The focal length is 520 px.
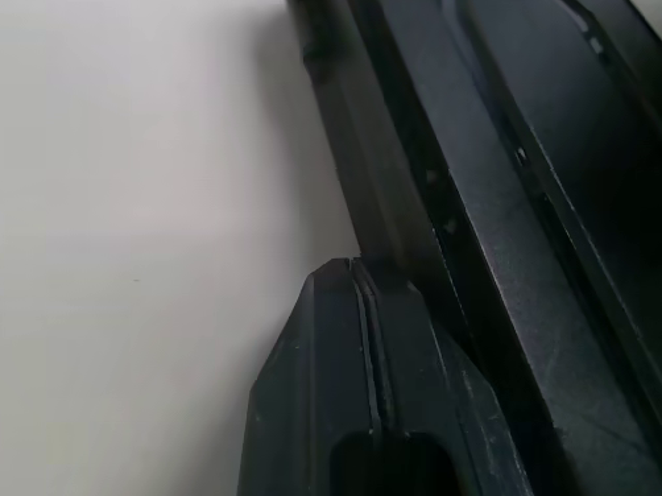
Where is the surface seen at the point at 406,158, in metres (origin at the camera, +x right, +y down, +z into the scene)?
(0.012, -0.015, 0.087)

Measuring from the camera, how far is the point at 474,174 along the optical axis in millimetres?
84

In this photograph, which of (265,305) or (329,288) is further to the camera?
(265,305)

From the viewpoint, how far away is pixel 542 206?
0.083 m

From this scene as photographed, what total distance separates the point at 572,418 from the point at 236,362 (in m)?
0.052

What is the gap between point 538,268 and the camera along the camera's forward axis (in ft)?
0.249

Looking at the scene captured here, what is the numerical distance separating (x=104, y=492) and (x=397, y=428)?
4.8 centimetres

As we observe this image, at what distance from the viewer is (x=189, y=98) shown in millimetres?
117

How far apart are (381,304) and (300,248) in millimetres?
37

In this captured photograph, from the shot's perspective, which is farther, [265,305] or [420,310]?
[265,305]

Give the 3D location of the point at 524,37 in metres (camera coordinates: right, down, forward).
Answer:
(0.039, -0.042, 0.105)

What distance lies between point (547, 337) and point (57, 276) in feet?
0.263

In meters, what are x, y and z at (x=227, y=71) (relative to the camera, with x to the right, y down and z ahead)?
(-0.025, -0.043, 0.125)

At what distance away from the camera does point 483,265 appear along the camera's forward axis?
74mm

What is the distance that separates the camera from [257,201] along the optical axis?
108 millimetres

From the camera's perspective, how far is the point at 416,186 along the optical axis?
8.3 centimetres

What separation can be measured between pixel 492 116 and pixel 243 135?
0.176 feet

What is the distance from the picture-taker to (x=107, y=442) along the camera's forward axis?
0.262 feet

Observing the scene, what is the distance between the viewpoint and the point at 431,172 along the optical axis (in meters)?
0.085

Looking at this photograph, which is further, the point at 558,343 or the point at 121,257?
the point at 121,257
